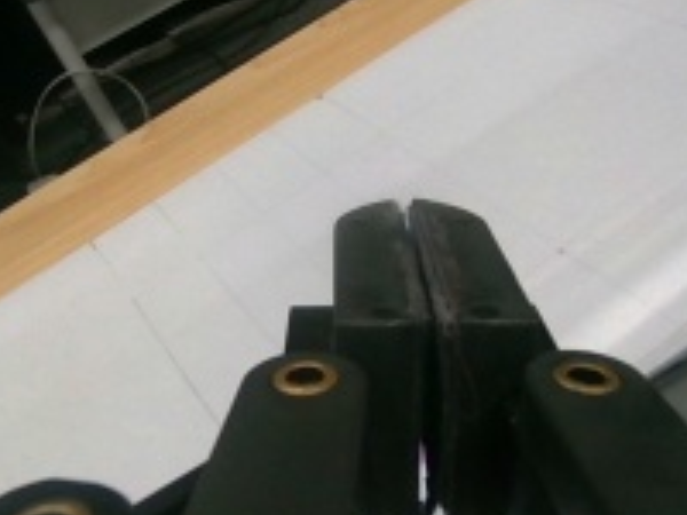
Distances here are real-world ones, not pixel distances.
I'd like to know the distance between the spot at pixel (211, 169) and the spot at pixel (235, 365). ~11.4 cm
how much deeper in the frame is the spot at pixel (176, 434) than the spot at pixel (537, 362) ~15.2 cm
In this image, which is closer: the spot at pixel (235, 365) or the spot at pixel (211, 169)? The spot at pixel (235, 365)
distance from camera to the spot at pixel (647, 235)? ~23.6 cm
depth of the spot at pixel (376, 60) ~35.4 cm
